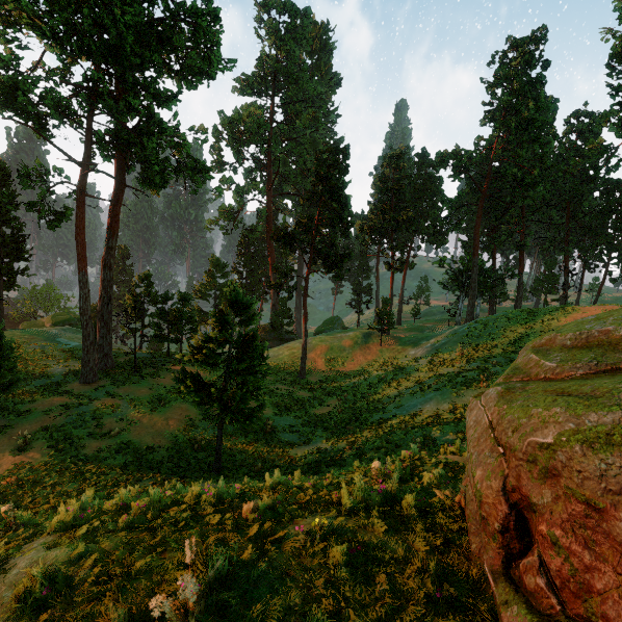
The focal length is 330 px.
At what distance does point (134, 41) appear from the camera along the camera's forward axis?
848 inches

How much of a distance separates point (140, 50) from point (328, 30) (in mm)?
61627

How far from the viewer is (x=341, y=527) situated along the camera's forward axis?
4.45 m

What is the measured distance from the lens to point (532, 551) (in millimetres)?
2511

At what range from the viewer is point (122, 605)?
10.9 feet

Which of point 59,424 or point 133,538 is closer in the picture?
point 133,538

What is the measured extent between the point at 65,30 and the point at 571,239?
67.1 metres

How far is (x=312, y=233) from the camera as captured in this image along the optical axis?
35599 millimetres

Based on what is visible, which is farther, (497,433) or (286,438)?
(286,438)

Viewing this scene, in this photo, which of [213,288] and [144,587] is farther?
[213,288]

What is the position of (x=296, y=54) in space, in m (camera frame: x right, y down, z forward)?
(-2.40, -43.85, 56.57)

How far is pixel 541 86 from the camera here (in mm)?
40994

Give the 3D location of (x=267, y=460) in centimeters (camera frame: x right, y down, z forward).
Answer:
(-224, 772, 1730)

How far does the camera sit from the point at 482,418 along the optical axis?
147 inches

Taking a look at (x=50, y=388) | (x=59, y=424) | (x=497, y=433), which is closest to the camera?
(x=497, y=433)

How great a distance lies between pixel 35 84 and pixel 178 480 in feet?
79.9

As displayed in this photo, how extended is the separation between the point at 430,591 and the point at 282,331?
53.5m

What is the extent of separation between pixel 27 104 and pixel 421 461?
1136 inches

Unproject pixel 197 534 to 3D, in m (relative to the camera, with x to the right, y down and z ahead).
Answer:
(-1.47, 2.89, 4.33)

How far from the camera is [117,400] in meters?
20.2

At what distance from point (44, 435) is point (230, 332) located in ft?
36.5

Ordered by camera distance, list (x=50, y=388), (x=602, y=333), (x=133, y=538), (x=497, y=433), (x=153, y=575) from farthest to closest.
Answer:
(x=50, y=388), (x=133, y=538), (x=602, y=333), (x=153, y=575), (x=497, y=433)

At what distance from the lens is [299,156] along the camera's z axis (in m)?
59.5
